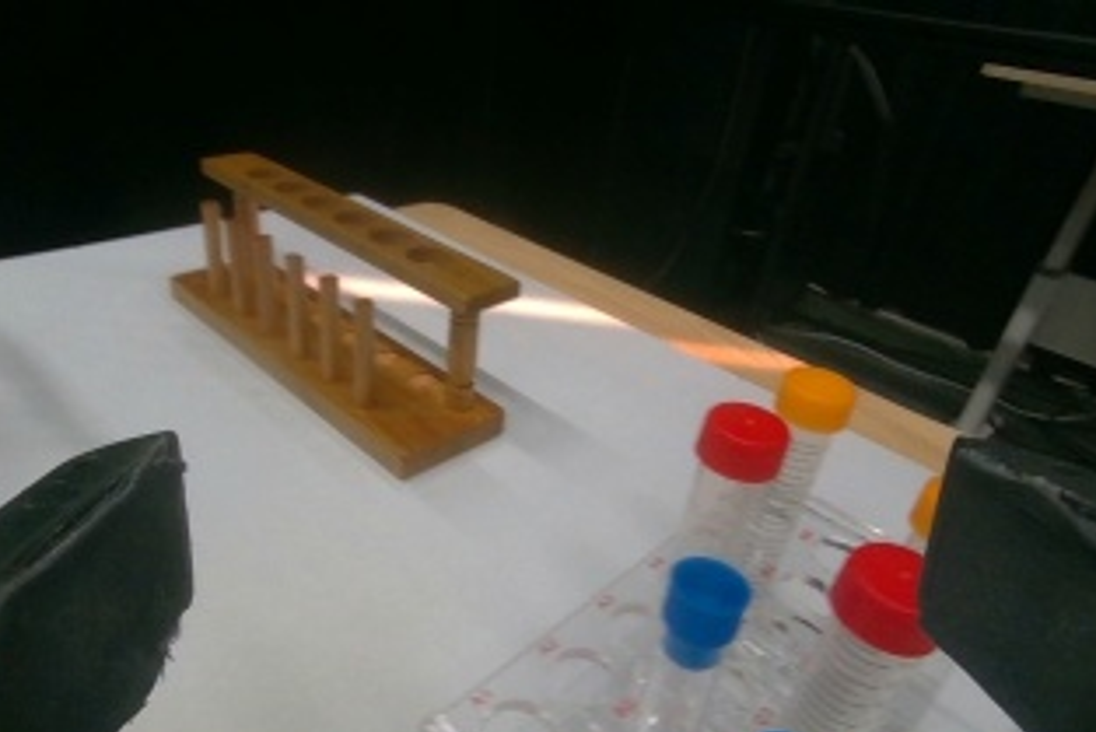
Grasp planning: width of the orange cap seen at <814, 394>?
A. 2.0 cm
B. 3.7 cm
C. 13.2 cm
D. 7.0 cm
A

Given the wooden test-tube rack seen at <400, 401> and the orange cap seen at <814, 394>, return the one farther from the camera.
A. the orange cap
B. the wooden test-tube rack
B

